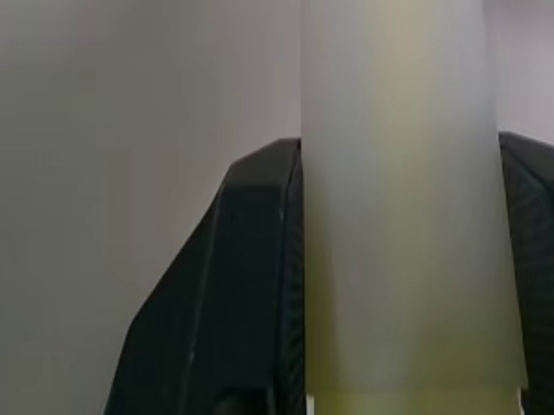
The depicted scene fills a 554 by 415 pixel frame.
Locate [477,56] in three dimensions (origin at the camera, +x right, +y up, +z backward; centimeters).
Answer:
(2.5, 1.9, -9.0)

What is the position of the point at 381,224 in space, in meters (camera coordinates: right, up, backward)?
(0.012, -0.002, -0.082)

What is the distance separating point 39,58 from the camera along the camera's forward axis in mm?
162

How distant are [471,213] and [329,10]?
0.032 meters

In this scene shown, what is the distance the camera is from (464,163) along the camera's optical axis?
0.273ft

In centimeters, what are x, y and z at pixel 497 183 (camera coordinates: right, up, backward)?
(2.5, 0.3, -8.3)

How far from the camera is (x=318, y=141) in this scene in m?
0.087

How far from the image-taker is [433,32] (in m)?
0.089

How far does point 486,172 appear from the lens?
0.272 feet

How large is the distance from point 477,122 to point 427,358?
2.8 centimetres

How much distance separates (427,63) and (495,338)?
0.110ft

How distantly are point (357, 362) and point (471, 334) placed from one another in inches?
0.49

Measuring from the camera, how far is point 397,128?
85mm

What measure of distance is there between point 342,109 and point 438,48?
1.5cm

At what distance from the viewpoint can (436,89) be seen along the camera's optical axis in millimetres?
87

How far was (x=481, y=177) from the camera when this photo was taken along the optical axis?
8.3 cm

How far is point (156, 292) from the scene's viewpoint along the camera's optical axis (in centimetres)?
6.8
